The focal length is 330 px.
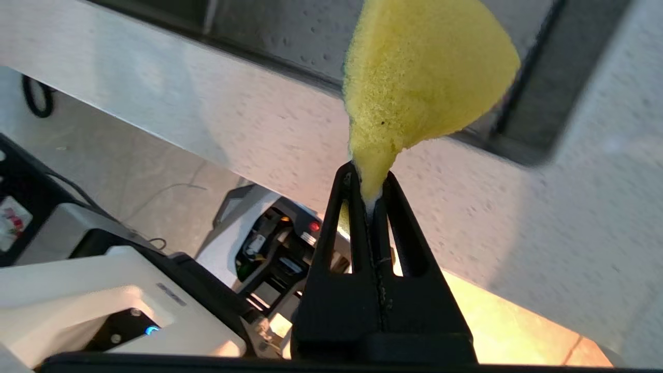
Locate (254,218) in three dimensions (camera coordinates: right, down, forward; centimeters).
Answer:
(-25.2, 10.2, 109.2)

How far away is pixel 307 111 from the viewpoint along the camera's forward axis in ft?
0.951

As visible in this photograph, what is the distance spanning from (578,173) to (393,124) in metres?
0.211

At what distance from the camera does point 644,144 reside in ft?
0.738

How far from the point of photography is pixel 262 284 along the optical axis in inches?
40.54

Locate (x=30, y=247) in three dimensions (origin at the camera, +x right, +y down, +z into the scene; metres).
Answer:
(-0.373, 0.075, 0.408)

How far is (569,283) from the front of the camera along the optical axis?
9.85 inches

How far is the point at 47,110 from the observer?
5.679 ft

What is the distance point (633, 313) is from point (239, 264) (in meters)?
1.045

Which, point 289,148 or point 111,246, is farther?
point 111,246

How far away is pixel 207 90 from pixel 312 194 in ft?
0.459

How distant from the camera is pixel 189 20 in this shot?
1.688 feet

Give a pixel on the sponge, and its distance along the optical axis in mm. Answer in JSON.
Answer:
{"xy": [420, 77], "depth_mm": 103}

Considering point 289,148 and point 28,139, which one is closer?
point 289,148

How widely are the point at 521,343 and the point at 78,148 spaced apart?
2133 millimetres

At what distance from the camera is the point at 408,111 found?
10.5 centimetres

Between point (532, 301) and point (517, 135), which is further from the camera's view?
point (517, 135)

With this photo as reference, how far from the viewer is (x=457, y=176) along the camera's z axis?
26.3 centimetres
